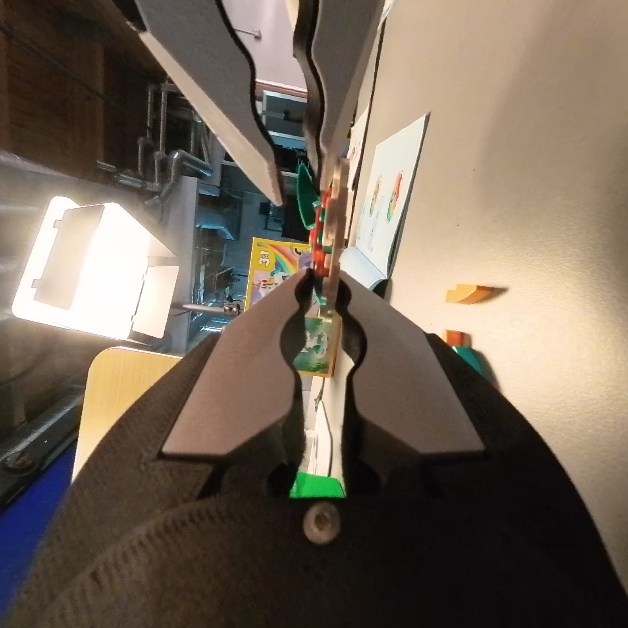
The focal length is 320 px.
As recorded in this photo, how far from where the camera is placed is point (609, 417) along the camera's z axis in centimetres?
7.9

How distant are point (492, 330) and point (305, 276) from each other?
0.259ft

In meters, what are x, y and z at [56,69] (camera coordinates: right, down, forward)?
(-2.503, -2.394, 3.142)

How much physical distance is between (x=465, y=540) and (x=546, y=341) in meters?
0.08

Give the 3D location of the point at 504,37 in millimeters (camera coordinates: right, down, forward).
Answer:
(90, -130, 143)

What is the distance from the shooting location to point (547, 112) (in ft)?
0.36

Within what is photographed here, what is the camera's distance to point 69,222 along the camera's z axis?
1.717 ft

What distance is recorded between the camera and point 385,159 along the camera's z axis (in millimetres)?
334

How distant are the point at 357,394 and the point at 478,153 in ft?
0.47

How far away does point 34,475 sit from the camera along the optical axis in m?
1.53

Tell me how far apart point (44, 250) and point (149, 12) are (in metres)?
0.58

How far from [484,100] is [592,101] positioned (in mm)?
74

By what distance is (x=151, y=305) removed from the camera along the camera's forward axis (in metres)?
0.77

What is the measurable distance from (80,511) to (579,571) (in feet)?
0.27

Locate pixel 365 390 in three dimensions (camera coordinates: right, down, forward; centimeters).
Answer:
(1.3, 1.8, 7.8)

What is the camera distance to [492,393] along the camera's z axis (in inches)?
2.98

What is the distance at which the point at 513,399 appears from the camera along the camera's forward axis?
11.2 centimetres

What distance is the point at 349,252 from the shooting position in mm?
407
